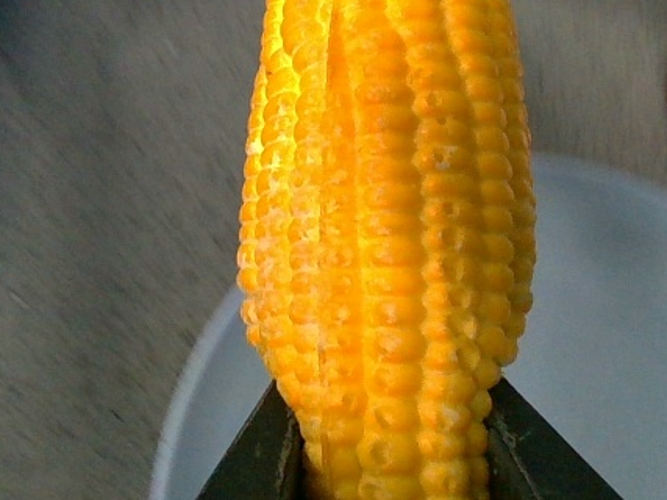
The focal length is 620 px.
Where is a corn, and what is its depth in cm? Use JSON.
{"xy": [386, 236], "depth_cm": 7.9}
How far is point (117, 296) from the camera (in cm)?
24.0
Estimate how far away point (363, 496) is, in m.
0.07
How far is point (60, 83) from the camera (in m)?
0.28
